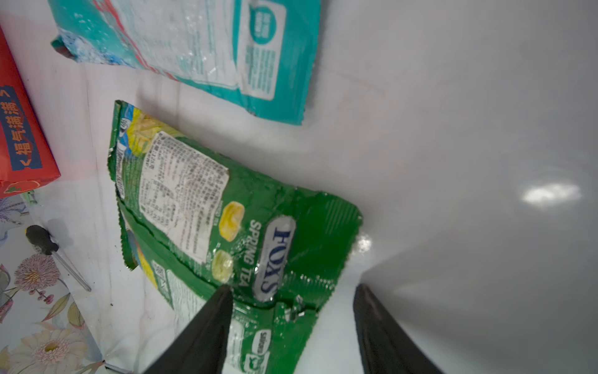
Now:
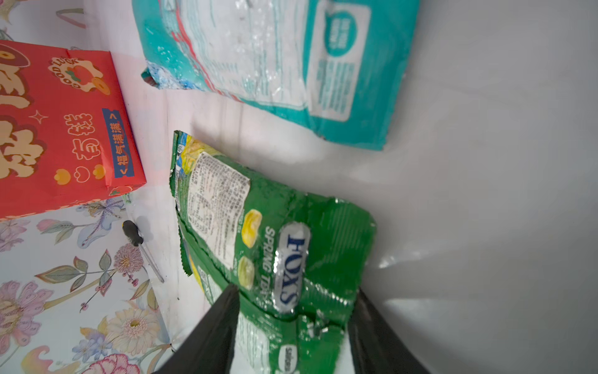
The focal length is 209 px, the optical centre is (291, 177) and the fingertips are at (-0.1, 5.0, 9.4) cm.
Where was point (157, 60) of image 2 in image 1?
[74, 29]
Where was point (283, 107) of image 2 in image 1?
[218, 87]
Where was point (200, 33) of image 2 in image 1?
[128, 6]
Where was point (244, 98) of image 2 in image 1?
[180, 77]
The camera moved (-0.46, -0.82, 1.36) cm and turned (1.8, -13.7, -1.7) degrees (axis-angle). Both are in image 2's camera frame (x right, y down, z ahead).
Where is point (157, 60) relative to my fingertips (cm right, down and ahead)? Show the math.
Match in image 1: (74, 29)
Lens distortion: small
Without the rotation = (74, 29) rotated by (-1.8, 13.7, 1.7) degrees = (165, 59)
Shift in x = 165 − 157 = 8 px, too small to triangulate
Depth by eye ≈ 12.1 cm
Right of the camera ≈ -7.7 cm
Down from the camera ≈ -6.3 cm
From the fingertips = (right, down, depth) − fingertips = (-7.7, -6.3, 12.1) − (-0.1, 5.0, 9.4) = (-7.6, -11.3, 2.7) cm
Between the fingers? no
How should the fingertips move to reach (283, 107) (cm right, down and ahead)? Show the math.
Match in image 1: (218, 87)
Lens distortion: small
Without the rotation = (218, 87) rotated by (-1.8, 13.7, 1.7) degrees = (274, 98)
Shift in x = 274 − 283 = -9 px, too small to triangulate
Depth by eye ≈ 7.9 cm
Right of the camera ≈ -0.3 cm
Down from the camera ≈ -2.4 cm
From the fingertips = (right, down, depth) − fingertips = (-0.3, -2.4, 7.9) − (-0.1, 5.0, 9.4) = (-0.2, -7.4, -1.5) cm
Between the fingers? no
